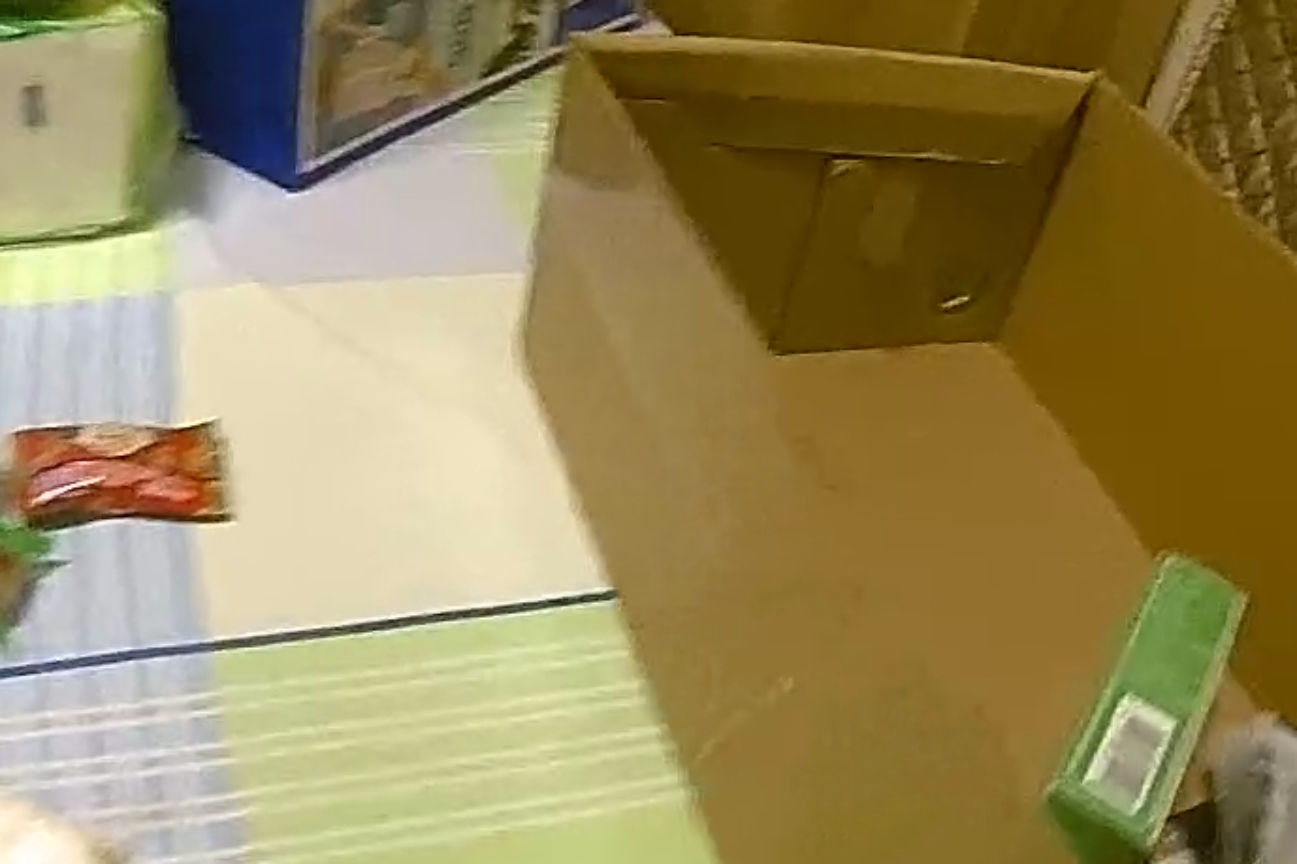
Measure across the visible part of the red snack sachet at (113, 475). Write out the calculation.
Physical span ≈ 7.2 cm
Opposite edges: (2, 478), (226, 472)
Span in pixels = √((226 − 2)² + (478 − 472)²) = 224 px
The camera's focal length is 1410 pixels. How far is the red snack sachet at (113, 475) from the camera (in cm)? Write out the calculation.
Distance = focal length × physical span ÷ span in pixels = 1410 × 7.2 ÷ 224 = 45.3 cm
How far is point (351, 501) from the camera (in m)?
0.447
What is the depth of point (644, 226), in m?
0.371
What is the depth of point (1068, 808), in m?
0.327
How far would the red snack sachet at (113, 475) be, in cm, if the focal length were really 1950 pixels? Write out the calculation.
Distance = focal length × physical span ÷ span in pixels = 1950 × 7.2 ÷ 224 = 62.7 cm
